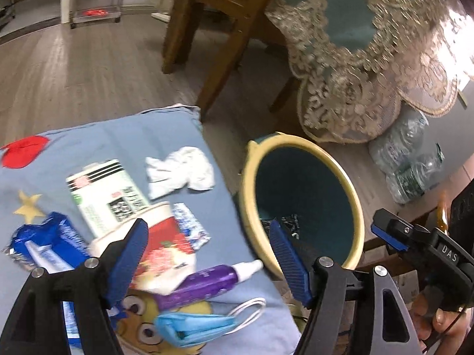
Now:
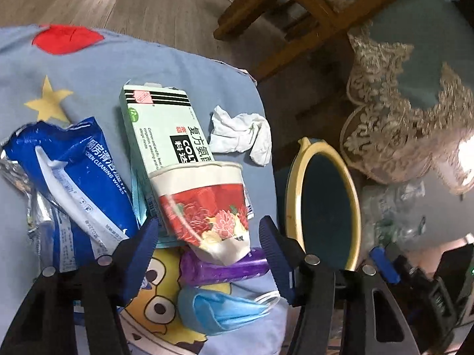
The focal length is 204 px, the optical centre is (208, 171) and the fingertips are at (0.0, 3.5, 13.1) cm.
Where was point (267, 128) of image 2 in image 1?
[200, 154]
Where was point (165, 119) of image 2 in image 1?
[102, 192]
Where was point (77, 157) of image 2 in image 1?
[56, 239]
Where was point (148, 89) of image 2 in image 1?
[85, 172]
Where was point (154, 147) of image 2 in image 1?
[98, 217]
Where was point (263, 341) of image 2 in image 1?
[268, 345]
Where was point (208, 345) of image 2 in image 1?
out of view
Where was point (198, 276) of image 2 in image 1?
[160, 303]
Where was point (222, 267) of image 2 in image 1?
[167, 295]
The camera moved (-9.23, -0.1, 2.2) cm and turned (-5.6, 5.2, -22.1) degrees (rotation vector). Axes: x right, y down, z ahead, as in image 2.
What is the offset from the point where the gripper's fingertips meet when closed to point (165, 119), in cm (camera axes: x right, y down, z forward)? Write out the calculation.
Same point in image 1: (102, 192)
Lens distortion: too large to triangulate
Depth by eye ≈ 16.2 cm
Right of the camera ≈ -3.6 cm
Down from the camera ≈ -4.3 cm
From the fingertips = (right, down, depth) − fingertips = (-3.6, -4.3, 16.2) − (0.0, 3.5, 13.1) = (-3.6, -7.8, 3.1) cm
Is that point where the fingertips would close? no
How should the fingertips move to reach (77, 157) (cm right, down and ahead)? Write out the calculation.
Same point in image 1: (56, 239)
Lens distortion: too large to triangulate
Depth by eye ≈ 12.4 cm
Right of the camera ≈ -9.4 cm
Down from the camera ≈ -1.0 cm
From the fingertips = (right, down, depth) − fingertips = (-9.4, -1.0, 12.4) − (0.0, 3.5, 13.1) = (-9.4, -4.5, -0.7) cm
Is that point where the fingertips would close? no
